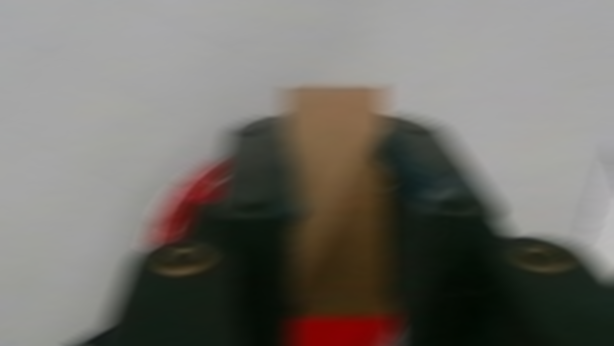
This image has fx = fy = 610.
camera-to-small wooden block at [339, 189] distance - 10.1 centimetres
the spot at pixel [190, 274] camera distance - 7.3 centimetres
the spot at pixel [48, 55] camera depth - 22.1 centimetres
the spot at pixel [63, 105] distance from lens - 21.3 centimetres
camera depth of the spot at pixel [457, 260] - 8.2 centimetres
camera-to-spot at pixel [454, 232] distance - 8.1 centimetres
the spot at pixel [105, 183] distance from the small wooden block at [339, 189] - 12.4 centimetres
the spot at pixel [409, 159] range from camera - 9.4 centimetres
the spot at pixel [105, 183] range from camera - 20.2 centimetres
